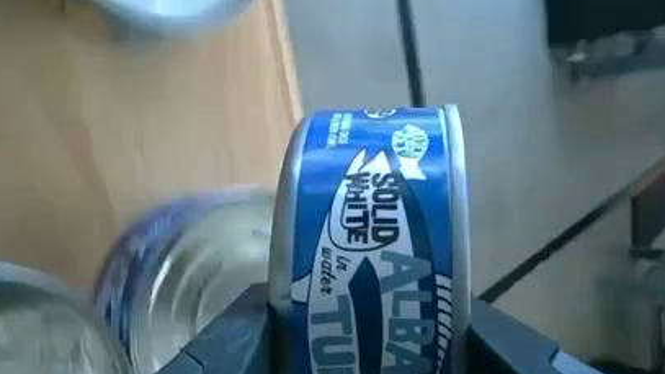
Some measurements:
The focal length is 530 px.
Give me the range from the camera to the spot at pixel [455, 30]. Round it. 1.9 meters
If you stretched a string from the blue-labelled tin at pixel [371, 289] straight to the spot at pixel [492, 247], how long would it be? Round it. 2.2 meters
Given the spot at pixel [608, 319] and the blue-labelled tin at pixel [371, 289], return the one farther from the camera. the spot at pixel [608, 319]
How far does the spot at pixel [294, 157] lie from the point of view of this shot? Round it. 0.1 meters
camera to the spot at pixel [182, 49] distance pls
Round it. 0.2 meters
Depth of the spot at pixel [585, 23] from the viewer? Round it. 2.3 meters
